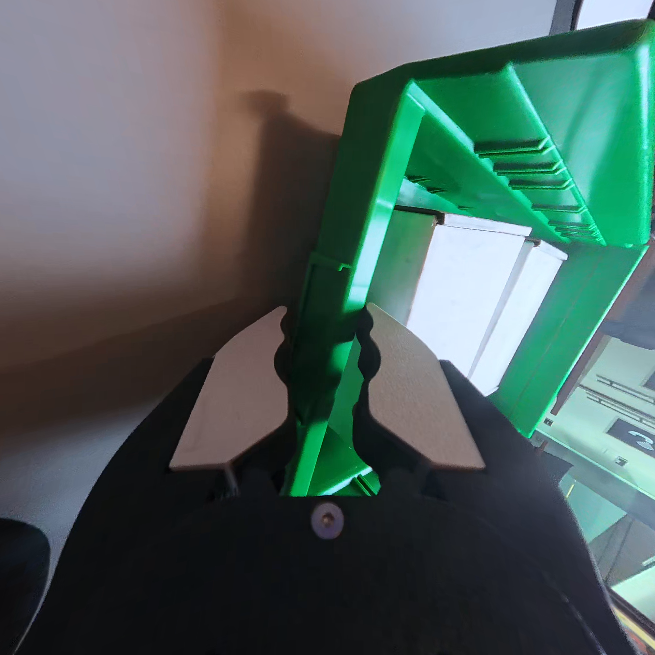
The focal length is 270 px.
Q1. distance from camera to the green bin at pixel (531, 159)?
A1. Estimated at 11 centimeters.

Q2. How distant is the surface at (396, 298) from the surface at (624, 367)?
A2. Best guess: 550 centimeters.

Q3. How long would a straight line from the green bin at pixel (531, 159) to the surface at (654, 55) be?
A3. Estimated: 5 centimeters.

Q4. How far is the surface at (341, 350) from me, looking through this camera?
A4. The depth is 12 centimeters.

Q5. How far does the camera sit from the surface at (141, 45)?
A5. Looks like 8 centimeters.

Q6. Depth reading at the surface at (652, 501)?
A6. That's 413 centimeters.

